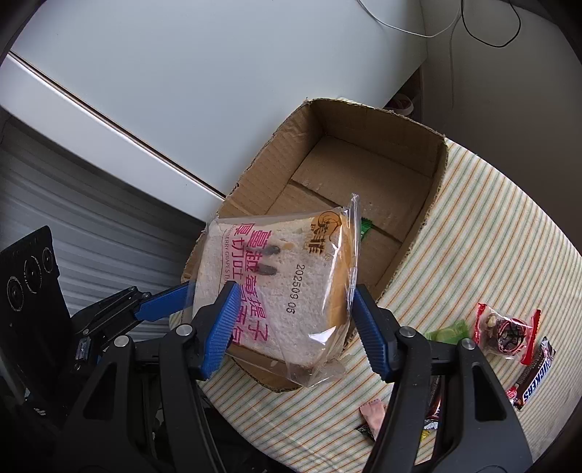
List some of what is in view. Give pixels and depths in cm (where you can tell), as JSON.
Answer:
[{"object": "box", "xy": [364, 120], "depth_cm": 19.6}, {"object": "red-ended nut pack", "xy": [507, 333]}, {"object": "striped tablecloth", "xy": [491, 226]}, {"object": "bread bag", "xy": [276, 291]}, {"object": "green candy", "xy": [451, 329], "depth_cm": 14.4}, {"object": "green packet", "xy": [366, 227]}]

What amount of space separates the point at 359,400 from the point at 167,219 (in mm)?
400

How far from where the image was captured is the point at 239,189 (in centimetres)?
22.1

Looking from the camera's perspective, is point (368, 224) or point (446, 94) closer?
point (368, 224)

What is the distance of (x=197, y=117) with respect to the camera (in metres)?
0.19

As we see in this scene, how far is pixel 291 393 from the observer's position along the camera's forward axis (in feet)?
0.60

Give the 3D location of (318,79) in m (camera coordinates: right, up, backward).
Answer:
(0.033, 0.204, -0.252)

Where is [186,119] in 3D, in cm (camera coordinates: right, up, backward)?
(-10.5, 10.8, -18.0)

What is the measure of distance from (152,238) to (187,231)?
0.07m

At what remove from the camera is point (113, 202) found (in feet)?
0.89

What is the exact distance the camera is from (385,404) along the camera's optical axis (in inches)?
5.70

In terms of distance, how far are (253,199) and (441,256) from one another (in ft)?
0.66

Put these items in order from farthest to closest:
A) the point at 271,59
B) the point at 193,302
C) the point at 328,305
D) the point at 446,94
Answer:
the point at 446,94 → the point at 271,59 → the point at 193,302 → the point at 328,305

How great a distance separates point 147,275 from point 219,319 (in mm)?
426

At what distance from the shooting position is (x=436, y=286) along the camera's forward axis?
16.6 centimetres

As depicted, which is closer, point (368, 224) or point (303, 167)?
point (368, 224)

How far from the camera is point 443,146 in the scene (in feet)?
0.47

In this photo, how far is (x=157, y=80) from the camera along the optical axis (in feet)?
0.44
